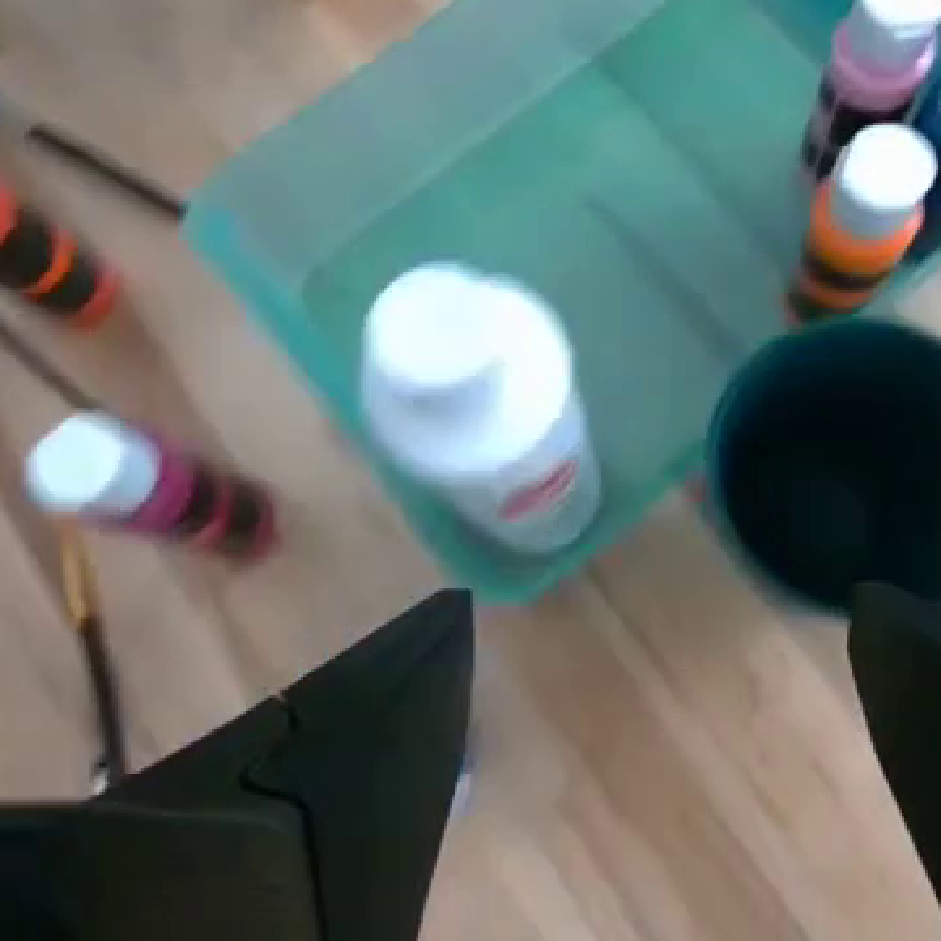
**Question:** In top-left-origin pixel coordinates, is the y of the orange-banded bottle at <869, 199> minus the y of the dark cup negative or positive?
**Answer:** negative

**Question:** If a loop walks image rows from top to bottom, which of the orange-banded bottle at <869, 199> or the dark cup does it hit first?
**Answer:** the orange-banded bottle

